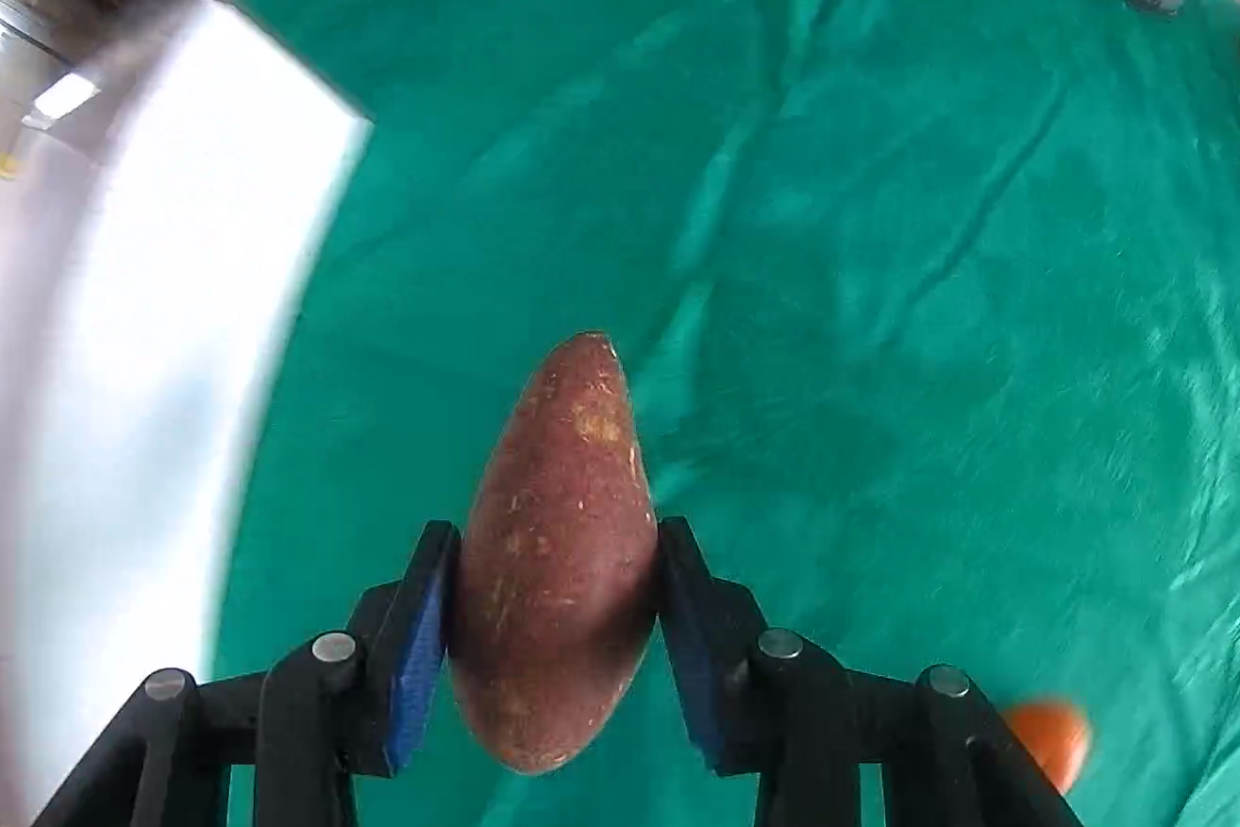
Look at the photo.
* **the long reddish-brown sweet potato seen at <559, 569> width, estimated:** 3.5 centimetres
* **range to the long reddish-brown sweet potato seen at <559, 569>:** 9.3 centimetres
